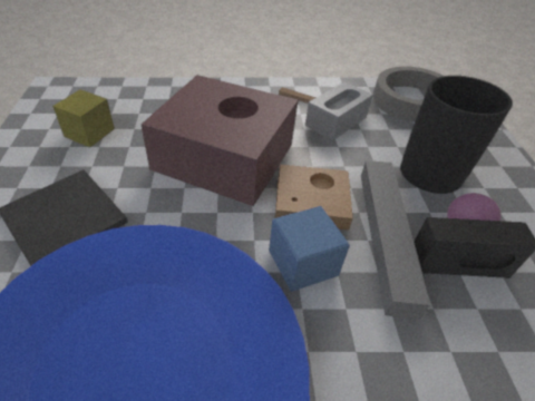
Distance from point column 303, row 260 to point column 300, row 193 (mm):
99
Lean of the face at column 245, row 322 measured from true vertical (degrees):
72
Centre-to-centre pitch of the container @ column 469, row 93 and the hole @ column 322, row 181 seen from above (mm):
125
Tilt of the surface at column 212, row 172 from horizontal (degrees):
90
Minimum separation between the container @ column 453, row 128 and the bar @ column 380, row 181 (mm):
17
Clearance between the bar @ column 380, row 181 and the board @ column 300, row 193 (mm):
17
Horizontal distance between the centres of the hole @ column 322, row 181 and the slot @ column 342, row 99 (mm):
128
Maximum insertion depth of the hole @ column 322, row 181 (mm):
8
